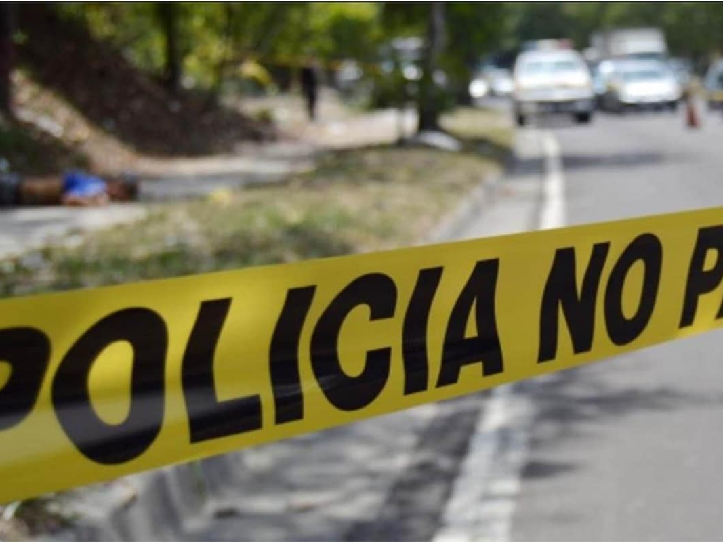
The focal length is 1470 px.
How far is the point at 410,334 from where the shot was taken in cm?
325

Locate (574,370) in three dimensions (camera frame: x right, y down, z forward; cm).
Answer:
(124, 58, 853)

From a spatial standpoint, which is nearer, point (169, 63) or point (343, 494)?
point (343, 494)

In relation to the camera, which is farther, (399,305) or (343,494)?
(343,494)

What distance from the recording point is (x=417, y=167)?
21.0 meters

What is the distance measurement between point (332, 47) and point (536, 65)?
26.1 ft

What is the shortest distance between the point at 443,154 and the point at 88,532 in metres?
18.9

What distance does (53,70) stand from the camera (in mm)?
25730

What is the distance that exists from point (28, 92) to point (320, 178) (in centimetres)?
731

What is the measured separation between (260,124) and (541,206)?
15529 millimetres

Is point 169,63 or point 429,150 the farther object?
point 169,63

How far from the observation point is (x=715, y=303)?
158 inches

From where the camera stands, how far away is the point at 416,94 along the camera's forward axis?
26482mm

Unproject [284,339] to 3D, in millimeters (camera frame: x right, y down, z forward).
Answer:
(-157, 140, 2975)

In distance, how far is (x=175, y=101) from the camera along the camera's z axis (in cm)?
2915

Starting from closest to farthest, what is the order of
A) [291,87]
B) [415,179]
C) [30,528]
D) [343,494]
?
[30,528]
[343,494]
[415,179]
[291,87]

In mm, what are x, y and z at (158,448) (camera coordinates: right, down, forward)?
(-391, 342, 2821)

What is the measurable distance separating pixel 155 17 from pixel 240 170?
6827 millimetres

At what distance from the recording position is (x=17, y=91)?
23793 mm

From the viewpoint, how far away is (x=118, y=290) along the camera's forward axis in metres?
2.71

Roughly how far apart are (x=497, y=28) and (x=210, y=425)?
32.9m

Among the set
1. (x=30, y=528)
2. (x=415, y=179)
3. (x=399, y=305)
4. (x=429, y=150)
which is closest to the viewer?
(x=399, y=305)

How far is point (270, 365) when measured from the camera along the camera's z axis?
2959mm
